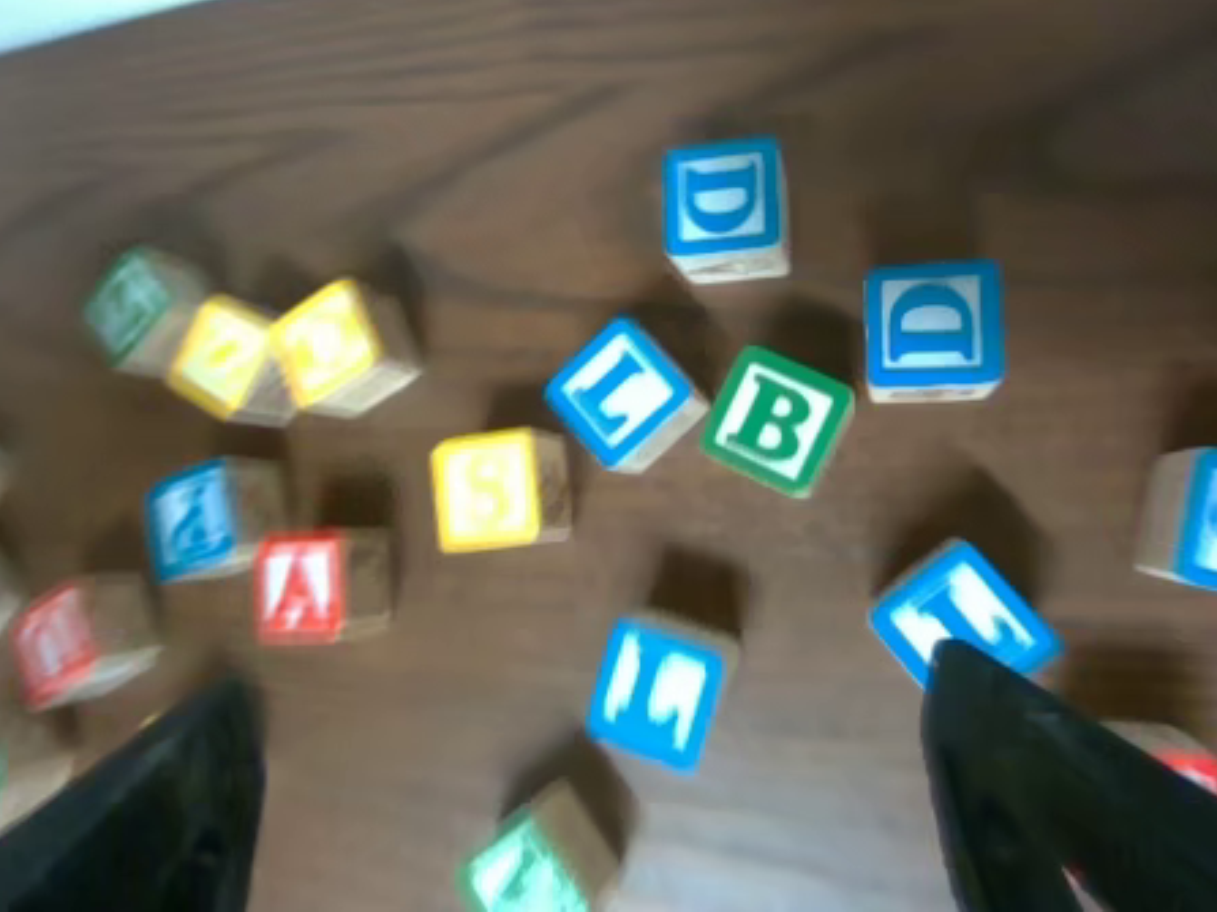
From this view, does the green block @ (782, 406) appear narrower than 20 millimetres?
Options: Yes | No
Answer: No
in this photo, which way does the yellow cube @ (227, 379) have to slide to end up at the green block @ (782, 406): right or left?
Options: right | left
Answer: right
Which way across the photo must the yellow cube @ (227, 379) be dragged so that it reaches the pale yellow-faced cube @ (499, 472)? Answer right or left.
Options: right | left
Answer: right
